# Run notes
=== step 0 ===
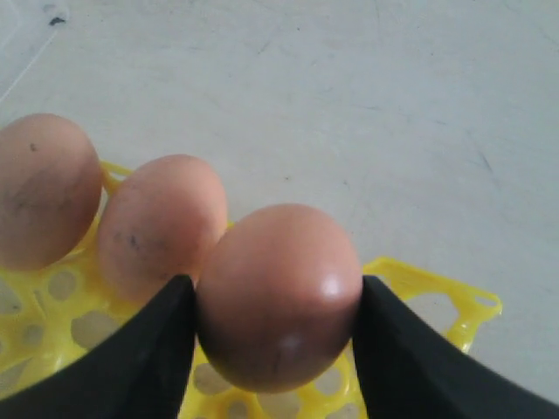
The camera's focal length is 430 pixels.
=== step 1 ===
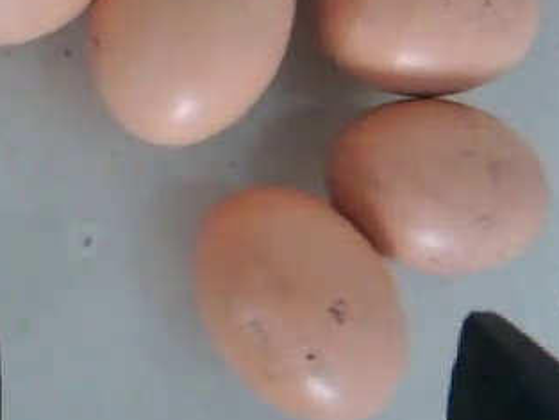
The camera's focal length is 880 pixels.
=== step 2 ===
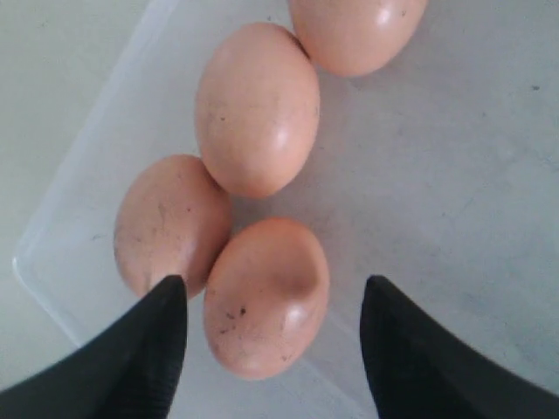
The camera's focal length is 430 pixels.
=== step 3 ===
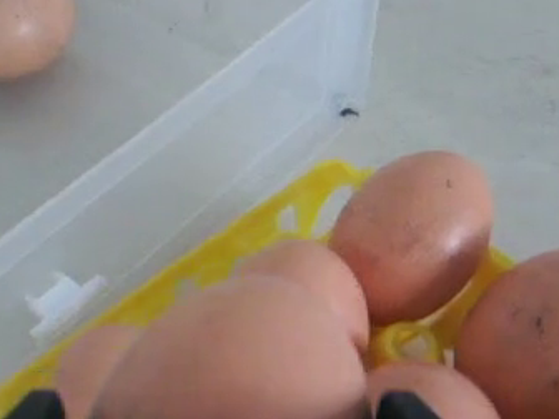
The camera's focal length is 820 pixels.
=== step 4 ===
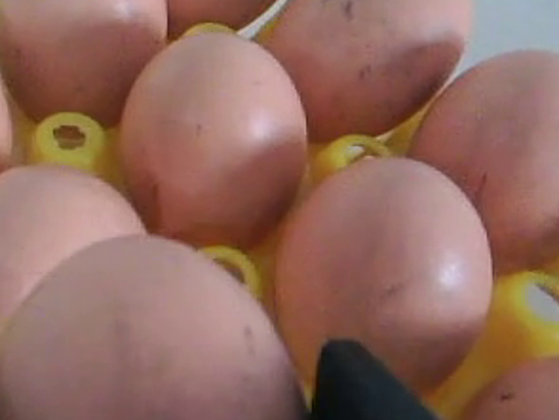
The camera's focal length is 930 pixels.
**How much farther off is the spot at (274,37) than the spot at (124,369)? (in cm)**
13.4 centimetres

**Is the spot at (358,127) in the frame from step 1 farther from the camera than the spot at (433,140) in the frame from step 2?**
Yes

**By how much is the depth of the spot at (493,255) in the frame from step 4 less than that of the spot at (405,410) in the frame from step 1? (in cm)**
4.4 centimetres

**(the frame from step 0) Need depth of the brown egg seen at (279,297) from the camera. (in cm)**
9.9 centimetres

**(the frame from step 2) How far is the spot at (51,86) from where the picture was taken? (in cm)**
21.8 centimetres

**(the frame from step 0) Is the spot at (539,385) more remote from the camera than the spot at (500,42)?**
No

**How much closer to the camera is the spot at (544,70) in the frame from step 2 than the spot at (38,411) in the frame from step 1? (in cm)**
7.1 centimetres

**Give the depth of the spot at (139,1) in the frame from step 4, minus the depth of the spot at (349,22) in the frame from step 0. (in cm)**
-4.6 centimetres

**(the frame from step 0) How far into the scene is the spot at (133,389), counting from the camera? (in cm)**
7.0 centimetres

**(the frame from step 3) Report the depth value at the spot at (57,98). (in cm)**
36.4 centimetres

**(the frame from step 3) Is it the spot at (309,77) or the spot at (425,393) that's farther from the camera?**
The spot at (309,77)

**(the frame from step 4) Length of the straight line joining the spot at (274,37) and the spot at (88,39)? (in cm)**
4.9 centimetres

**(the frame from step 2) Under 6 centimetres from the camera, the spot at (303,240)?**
No

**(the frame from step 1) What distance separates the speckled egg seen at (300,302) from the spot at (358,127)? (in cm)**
4.8 centimetres

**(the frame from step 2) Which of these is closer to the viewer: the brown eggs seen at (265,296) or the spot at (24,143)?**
The brown eggs seen at (265,296)

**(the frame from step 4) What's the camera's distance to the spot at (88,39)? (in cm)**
20.9 centimetres

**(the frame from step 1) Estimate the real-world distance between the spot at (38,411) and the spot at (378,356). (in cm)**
8.1 centimetres

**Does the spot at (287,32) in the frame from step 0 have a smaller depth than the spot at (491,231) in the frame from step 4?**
No

